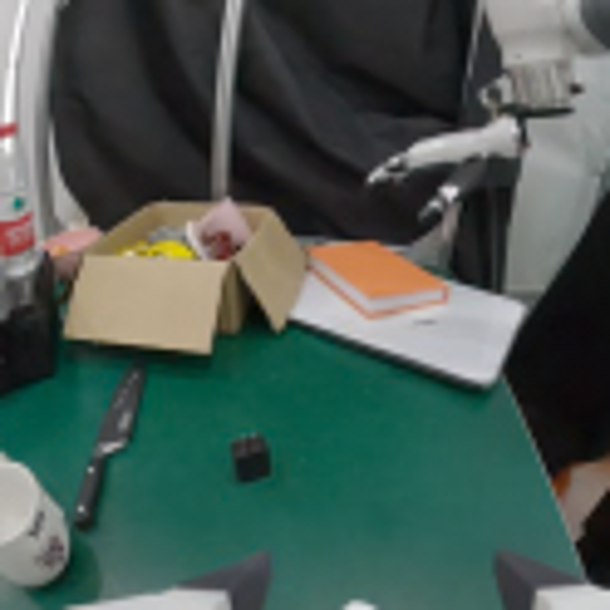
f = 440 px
Find the distance between the green table at (400, 469) and the camera. Give it in inches. Format: JSON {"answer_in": 16.3}
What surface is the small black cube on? It is on a green tabletop.
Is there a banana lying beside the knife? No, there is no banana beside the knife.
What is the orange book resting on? A closed silver laptop
